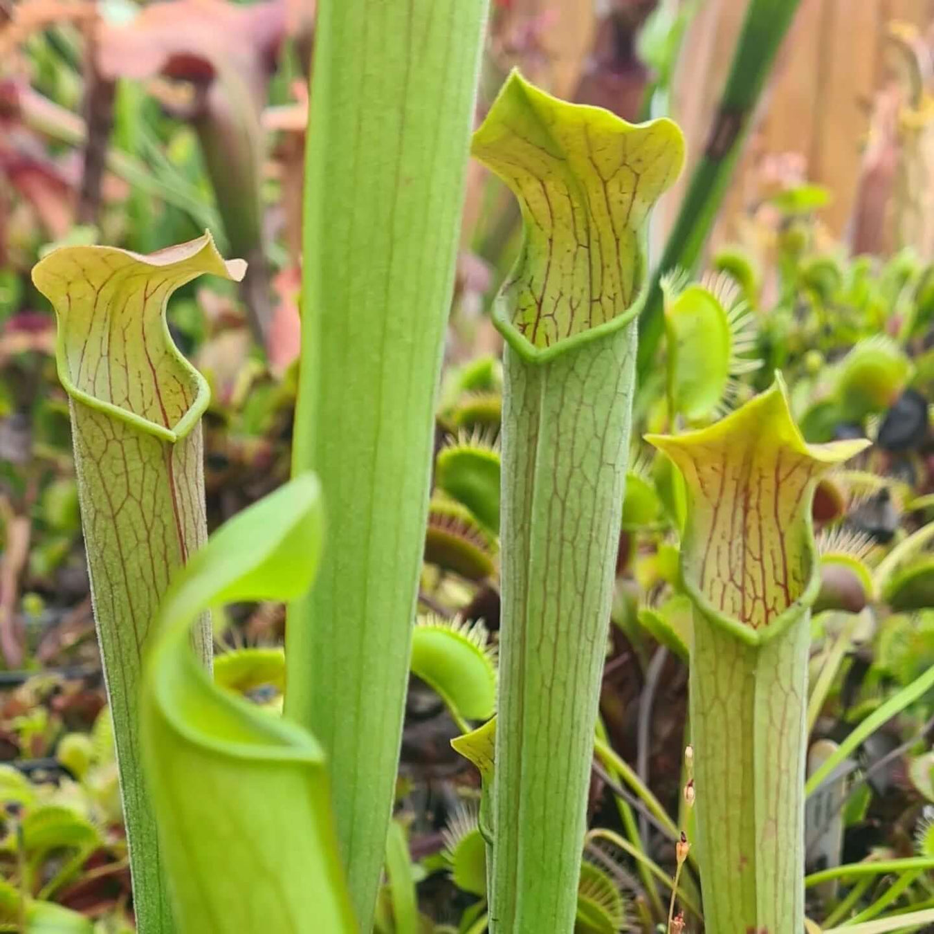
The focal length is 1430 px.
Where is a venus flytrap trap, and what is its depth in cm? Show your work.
Location: (706, 344)
Edge pixels: (702, 422), (706, 277)
Size in the image = sqrt((706 - 702)^2 + (422 - 277)^2) = 145 px
Actual size: about 2.9 cm
Distance = focal length * actual size / size in the image = 1430 * 2.9 / 145 = 28.6 cm
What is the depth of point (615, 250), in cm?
18.7
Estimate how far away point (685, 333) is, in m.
0.276
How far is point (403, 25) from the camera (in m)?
0.167
